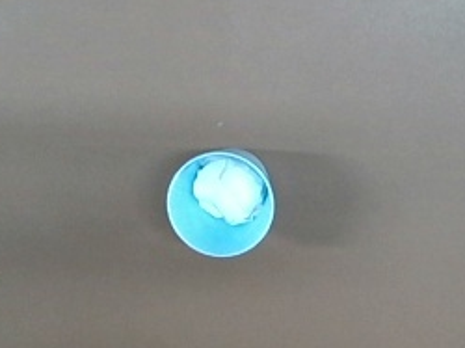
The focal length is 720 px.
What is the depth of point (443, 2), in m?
0.54
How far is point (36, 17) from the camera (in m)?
0.57
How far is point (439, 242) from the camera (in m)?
0.59
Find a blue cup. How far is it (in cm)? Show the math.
Location: (218, 194)
Edges: (221, 149), (221, 257)
Apparent size = 257 - 149 = 108 px
Physical size ≈ 8.4 cm
Distance from the camera = focal length · physical size / apparent size = 720 · 8.4 / 108 = 56.0 cm
